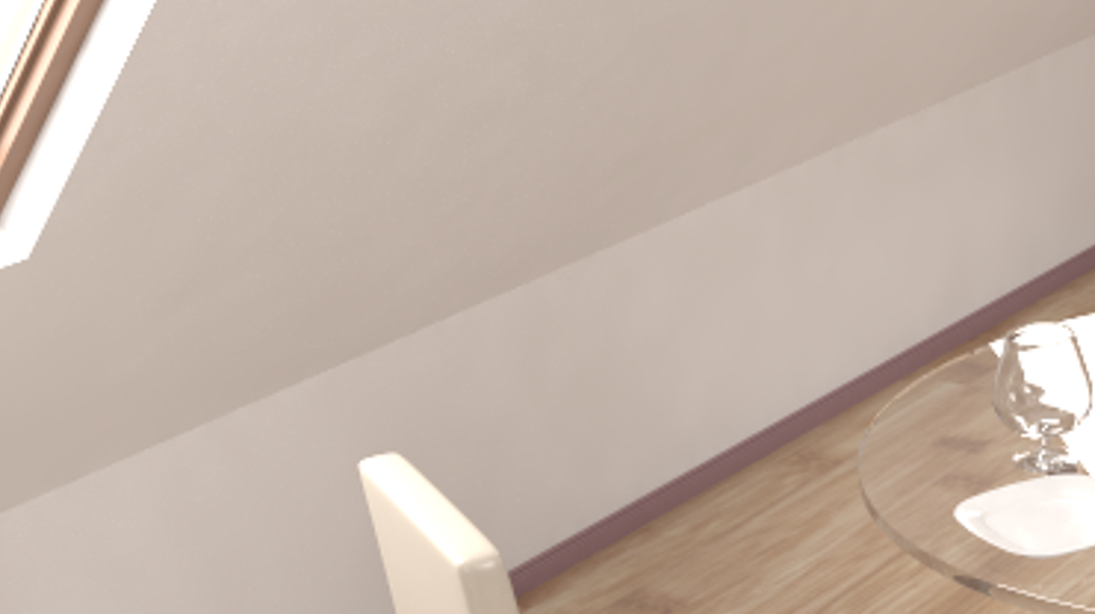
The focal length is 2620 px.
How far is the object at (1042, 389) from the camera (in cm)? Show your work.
Edge pixels: (1042, 322), (1042, 474)
Actual size ≈ 20.5 cm
Size in the image = 474 - 322 = 152 px
Depth = focal length * actual size / size in the image = 2620 * 20.5 / 152 = 353.4 cm
